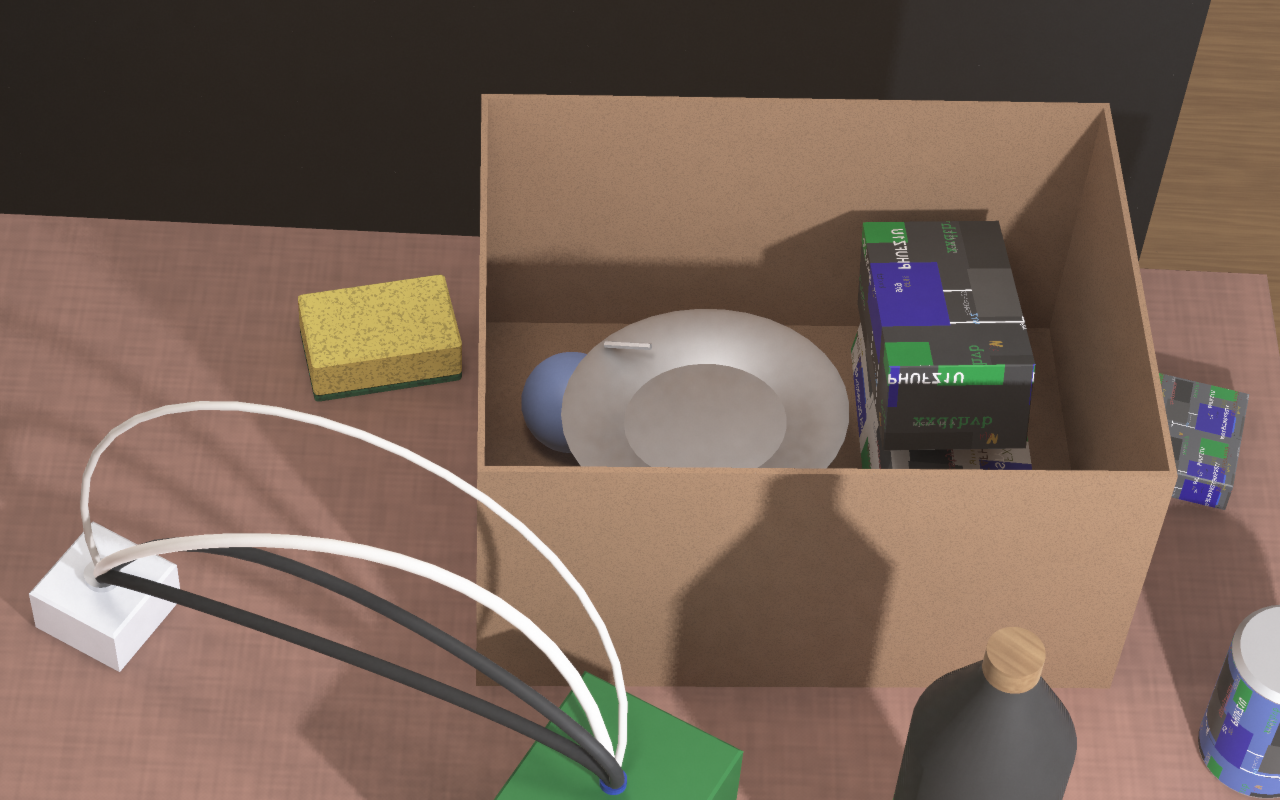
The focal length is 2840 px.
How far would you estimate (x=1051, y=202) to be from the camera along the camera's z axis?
1880mm

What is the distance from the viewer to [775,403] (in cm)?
182.1

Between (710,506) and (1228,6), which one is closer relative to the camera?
(710,506)

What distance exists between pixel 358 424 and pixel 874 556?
0.402 metres

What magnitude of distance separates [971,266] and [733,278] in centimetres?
18.5

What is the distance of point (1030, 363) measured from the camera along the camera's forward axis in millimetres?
1735

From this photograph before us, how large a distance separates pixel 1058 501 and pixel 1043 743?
0.714ft

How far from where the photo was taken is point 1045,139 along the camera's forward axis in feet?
6.014

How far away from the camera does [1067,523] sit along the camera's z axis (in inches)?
65.29

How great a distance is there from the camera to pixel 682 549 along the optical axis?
65.68 inches

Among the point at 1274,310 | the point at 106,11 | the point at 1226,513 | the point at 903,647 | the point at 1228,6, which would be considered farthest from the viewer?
the point at 1228,6

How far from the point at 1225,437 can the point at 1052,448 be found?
0.375 feet

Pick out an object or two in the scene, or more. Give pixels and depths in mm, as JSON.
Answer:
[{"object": "plate", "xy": [706, 396], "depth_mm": 1827}, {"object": "sponge", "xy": [380, 337], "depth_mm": 1900}]

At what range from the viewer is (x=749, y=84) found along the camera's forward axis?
2.384 meters

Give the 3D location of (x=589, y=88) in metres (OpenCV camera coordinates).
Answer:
(-0.042, -0.262, 2.391)

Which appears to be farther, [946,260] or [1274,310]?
[1274,310]

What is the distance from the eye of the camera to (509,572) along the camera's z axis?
1682 mm

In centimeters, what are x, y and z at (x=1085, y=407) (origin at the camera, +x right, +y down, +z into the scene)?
(29.1, 0.5, 185.9)
